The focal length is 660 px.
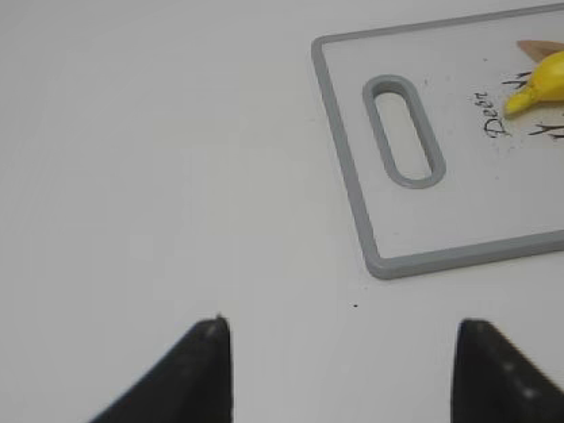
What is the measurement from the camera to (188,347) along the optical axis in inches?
4.16

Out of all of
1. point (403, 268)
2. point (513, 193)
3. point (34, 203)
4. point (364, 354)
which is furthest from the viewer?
point (34, 203)

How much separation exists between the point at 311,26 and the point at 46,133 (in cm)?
22.2

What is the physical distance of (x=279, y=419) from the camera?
13.70 inches

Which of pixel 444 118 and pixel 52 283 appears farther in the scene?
pixel 444 118

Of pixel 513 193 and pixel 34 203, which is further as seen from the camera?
pixel 34 203

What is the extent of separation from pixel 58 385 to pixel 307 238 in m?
0.162

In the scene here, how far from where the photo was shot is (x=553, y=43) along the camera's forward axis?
0.498m

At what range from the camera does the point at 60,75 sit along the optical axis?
53.0 centimetres

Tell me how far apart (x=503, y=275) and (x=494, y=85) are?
0.159 meters

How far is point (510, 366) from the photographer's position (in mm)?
97

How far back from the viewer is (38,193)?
457mm

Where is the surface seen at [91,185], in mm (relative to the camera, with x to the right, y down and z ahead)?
(-128, -17, 458)

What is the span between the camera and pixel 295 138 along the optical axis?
1.540 ft

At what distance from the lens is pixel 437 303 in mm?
380

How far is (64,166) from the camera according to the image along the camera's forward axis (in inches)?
18.51

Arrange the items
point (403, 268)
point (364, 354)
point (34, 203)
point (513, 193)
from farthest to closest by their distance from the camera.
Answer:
point (34, 203)
point (513, 193)
point (403, 268)
point (364, 354)

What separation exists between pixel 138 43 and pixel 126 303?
0.243m

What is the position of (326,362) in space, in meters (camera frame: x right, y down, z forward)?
(0.025, 0.083, 0.364)

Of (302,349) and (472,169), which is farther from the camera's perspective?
(472,169)

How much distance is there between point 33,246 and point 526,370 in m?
0.385

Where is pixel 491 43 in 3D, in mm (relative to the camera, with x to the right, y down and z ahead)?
(163, -131, 505)

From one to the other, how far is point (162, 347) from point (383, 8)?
33.8cm
